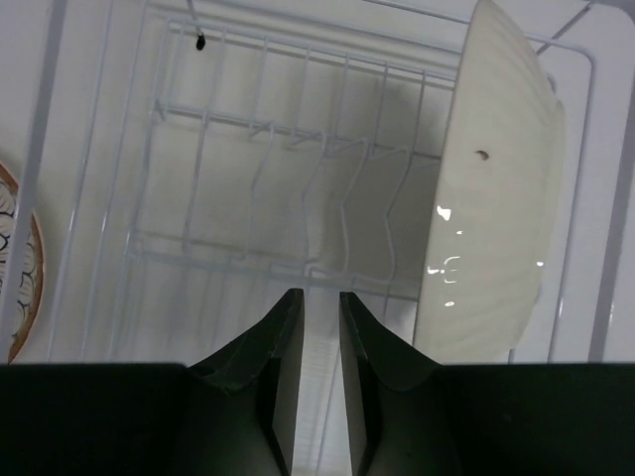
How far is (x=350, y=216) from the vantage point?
12.15 inches

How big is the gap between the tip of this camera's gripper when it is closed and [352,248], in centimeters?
16.2

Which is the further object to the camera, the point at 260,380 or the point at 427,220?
the point at 427,220

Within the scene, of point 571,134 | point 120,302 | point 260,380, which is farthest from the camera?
point 571,134

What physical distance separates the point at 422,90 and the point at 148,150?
8.62 inches

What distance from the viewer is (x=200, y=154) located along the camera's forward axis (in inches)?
11.73

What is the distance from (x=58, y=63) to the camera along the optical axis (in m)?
0.287

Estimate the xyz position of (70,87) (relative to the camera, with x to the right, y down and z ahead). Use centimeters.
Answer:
(-19.0, -11.6, 28.8)

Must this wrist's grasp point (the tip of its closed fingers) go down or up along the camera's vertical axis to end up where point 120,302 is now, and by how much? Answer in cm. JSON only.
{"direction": "down", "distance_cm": 2.4}

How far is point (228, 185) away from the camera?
30.0cm

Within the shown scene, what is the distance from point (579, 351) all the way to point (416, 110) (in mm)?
244

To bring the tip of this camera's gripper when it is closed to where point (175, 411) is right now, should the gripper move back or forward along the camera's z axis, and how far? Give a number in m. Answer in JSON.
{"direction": "back", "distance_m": 0.117}

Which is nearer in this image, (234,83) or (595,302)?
(234,83)

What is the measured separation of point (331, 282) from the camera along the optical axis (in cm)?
30.7

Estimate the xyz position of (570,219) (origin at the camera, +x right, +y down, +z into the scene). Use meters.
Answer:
(0.206, -0.019, 0.325)

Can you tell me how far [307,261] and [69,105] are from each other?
21.2 centimetres

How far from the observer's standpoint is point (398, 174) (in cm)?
31.2

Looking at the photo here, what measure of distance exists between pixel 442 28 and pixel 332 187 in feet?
0.523

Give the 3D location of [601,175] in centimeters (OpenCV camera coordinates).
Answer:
(23.5, -5.8, 32.8)

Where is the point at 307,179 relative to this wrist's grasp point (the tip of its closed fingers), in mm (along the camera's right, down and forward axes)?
(-11, -71, 157)

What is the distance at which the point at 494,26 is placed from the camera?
14.4 cm

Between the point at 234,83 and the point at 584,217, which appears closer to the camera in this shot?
the point at 234,83

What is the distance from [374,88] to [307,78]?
0.177ft

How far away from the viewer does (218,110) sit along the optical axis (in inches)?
11.77

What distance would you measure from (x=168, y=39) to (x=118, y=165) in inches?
4.07

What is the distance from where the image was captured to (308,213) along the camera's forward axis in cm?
30.5

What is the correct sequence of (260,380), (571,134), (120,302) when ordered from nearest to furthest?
(260,380), (120,302), (571,134)
